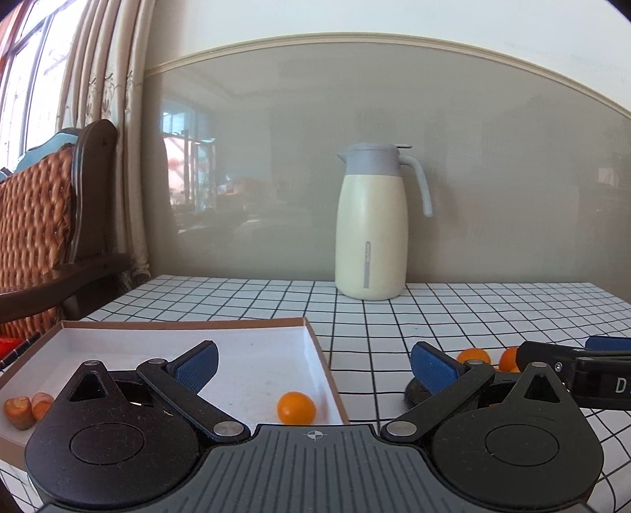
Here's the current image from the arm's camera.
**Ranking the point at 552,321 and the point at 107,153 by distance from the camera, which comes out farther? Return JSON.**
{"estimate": "point at 107,153"}

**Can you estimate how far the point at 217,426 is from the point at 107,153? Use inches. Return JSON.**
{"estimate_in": 29.4}

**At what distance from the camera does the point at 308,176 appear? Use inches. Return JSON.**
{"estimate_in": 23.5}

